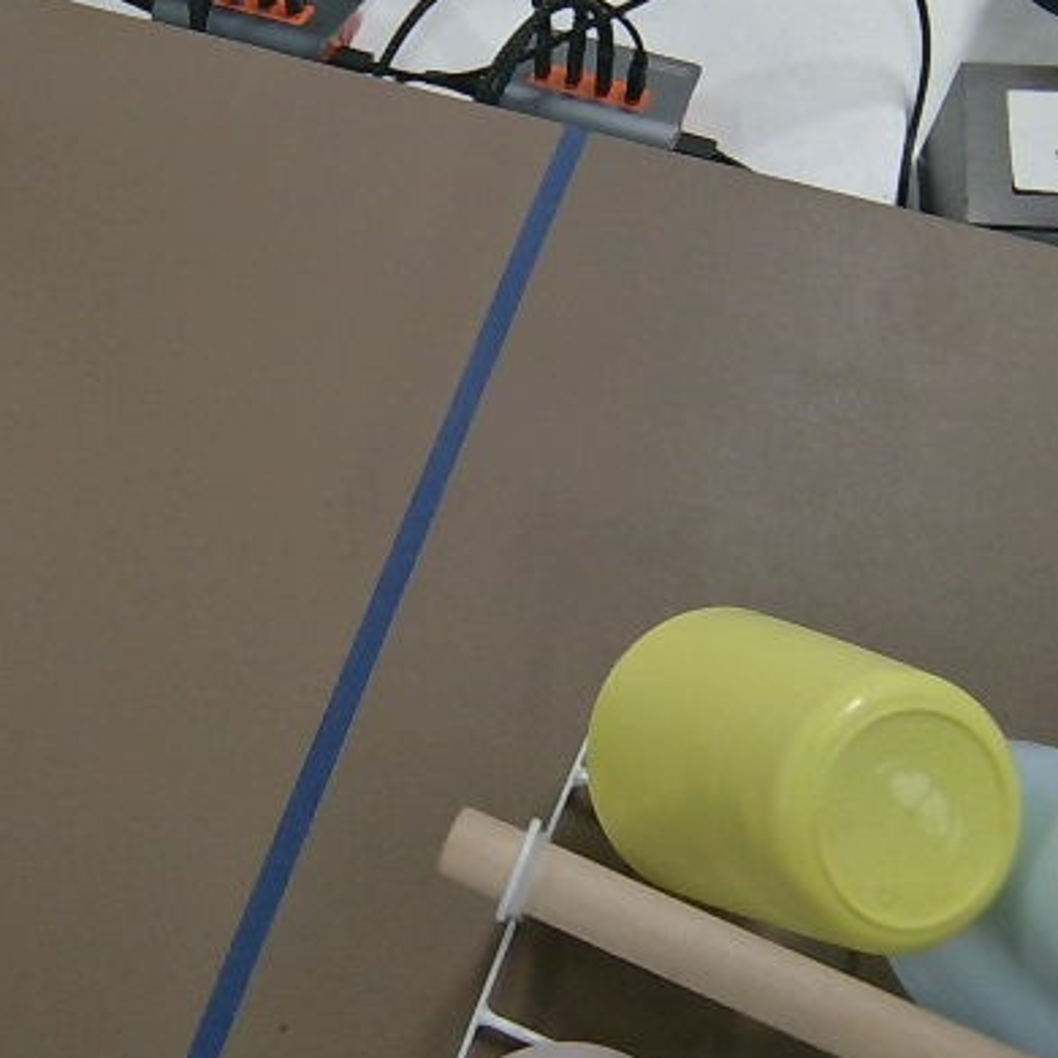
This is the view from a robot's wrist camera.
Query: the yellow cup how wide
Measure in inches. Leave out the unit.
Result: 2.4
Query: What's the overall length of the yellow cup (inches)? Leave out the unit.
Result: 4.0
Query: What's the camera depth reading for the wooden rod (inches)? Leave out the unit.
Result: 8.7
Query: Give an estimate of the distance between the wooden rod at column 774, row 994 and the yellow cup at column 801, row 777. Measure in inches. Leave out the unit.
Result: 1.6
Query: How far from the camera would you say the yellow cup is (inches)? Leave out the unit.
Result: 9.6
